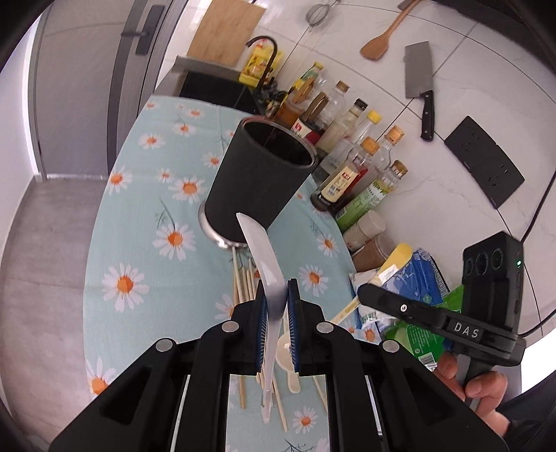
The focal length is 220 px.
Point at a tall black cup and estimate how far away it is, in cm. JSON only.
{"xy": [267, 162], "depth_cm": 21.1}
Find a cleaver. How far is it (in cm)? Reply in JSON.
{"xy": [421, 88], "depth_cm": 32.2}
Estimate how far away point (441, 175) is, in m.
0.328
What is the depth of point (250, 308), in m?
0.095
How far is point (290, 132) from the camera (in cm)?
28.1
